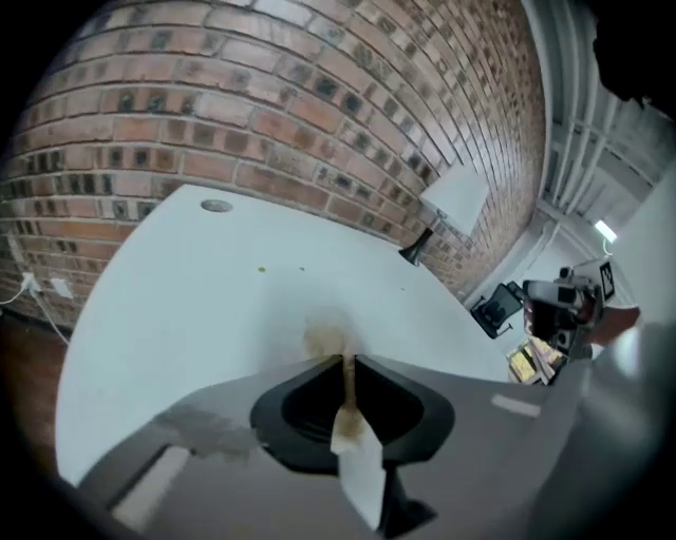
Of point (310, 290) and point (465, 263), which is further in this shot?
point (465, 263)

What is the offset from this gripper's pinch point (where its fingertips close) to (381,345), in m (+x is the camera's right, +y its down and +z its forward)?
(0.037, 0.030, 0.070)

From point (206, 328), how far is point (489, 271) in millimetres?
3427

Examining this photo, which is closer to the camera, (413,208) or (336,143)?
(336,143)

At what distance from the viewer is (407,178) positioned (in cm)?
45.6

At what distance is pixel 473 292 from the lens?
8.685 feet

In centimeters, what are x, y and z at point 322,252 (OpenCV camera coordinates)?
(-3.9, -4.1, 28.2)

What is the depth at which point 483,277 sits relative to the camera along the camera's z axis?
2.27 metres

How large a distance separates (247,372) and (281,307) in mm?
71

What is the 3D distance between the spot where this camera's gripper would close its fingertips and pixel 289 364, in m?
0.06

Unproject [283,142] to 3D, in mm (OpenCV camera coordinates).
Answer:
(-129, -284, 271)

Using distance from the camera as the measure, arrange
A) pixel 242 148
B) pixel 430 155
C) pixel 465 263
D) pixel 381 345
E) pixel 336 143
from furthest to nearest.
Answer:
1. pixel 465 263
2. pixel 430 155
3. pixel 336 143
4. pixel 242 148
5. pixel 381 345

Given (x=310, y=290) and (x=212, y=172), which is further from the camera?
(x=212, y=172)

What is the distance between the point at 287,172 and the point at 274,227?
0.16 meters

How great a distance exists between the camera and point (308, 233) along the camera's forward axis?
31.7 cm

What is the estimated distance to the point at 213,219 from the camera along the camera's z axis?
19.6 centimetres

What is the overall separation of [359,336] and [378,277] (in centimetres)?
16.6

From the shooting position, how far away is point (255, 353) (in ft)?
0.35

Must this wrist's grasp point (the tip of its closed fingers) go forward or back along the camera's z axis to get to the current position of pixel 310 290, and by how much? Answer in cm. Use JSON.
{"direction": "forward", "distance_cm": 8.3}

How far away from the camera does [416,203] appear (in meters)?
0.55

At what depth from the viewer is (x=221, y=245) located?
0.17m

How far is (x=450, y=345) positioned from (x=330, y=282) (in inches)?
10.01

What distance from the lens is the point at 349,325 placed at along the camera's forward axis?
0.18 m

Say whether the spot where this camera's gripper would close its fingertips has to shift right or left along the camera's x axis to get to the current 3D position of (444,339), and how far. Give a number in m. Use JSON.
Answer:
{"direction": "right", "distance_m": 0.181}

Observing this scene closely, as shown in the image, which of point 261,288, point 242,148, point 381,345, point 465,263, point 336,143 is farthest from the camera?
point 465,263

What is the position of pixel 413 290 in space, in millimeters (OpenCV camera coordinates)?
(163, 35, 359)

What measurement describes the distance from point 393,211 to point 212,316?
573mm
